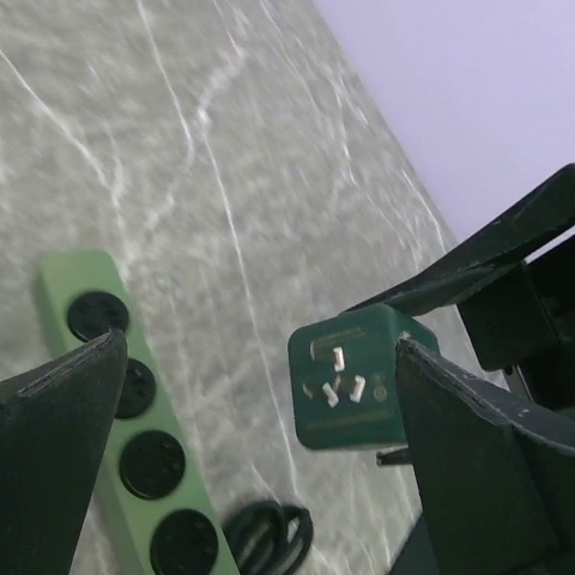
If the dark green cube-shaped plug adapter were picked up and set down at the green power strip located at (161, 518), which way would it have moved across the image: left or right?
Left
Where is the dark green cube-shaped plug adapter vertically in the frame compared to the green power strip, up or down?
Up
